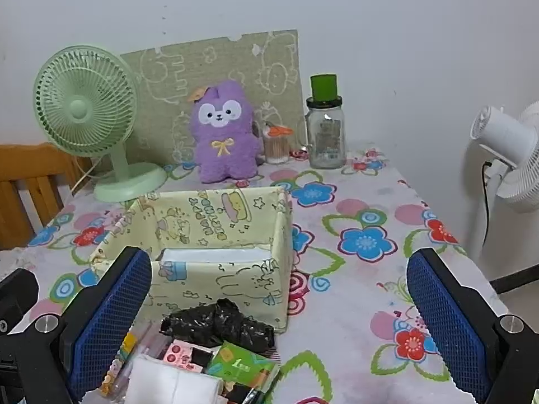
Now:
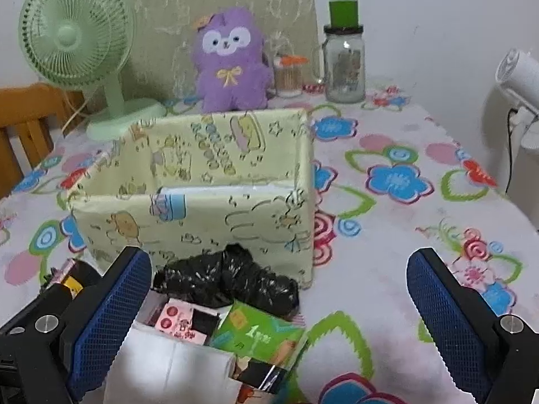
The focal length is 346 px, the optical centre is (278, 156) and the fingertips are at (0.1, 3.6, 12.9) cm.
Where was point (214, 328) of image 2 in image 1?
[208, 362]
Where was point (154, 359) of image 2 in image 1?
[161, 382]
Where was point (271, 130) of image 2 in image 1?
[255, 204]
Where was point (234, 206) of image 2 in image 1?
[222, 271]
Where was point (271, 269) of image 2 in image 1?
[253, 318]
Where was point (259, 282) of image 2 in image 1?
[242, 328]
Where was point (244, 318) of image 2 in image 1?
[231, 354]
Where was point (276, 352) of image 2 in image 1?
[254, 378]
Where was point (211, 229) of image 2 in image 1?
[206, 287]
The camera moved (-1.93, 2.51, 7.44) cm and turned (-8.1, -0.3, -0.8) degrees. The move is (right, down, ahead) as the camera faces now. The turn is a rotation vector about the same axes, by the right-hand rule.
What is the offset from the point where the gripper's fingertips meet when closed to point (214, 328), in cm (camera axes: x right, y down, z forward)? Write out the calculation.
Same point in image 1: (208, 362)
Lens distortion: too large to triangulate
Depth by eye ≈ 21.4 cm
Right of the camera ≈ -4.4 cm
Down from the camera ≈ 11.8 cm
From the fingertips = (right, down, depth) - fingertips = (-4.4, 11.8, 21.4) - (0.1, 3.6, 12.9) = (-4.5, 8.2, 8.5) cm
Would closing now pinch that exact spot? no
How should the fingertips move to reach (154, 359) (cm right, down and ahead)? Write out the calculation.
Same point in image 1: (161, 382)
Lens distortion: too large to triangulate
Depth by eye ≈ 17.1 cm
Right of the camera ≈ -7.5 cm
Down from the camera ≈ 12.1 cm
From the fingertips = (right, down, depth) - fingertips = (-7.5, 12.1, 17.1) - (0.1, 3.6, 12.9) = (-7.6, 8.5, 4.2) cm
Would closing now pinch that exact spot? no
